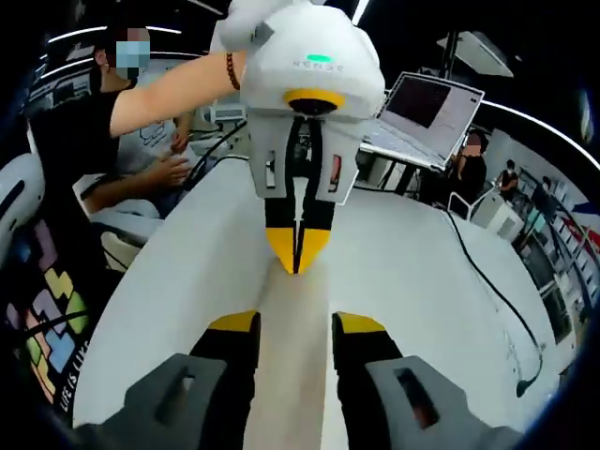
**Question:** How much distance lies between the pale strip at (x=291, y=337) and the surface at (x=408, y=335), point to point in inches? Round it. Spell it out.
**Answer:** five inches

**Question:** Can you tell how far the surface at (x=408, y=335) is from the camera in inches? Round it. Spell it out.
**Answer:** seven inches

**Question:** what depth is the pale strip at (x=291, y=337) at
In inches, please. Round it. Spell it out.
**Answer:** six inches

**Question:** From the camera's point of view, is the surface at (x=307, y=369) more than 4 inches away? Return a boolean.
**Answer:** true

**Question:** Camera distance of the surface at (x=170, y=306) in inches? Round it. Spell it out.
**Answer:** six inches

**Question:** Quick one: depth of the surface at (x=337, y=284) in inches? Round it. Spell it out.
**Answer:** eight inches

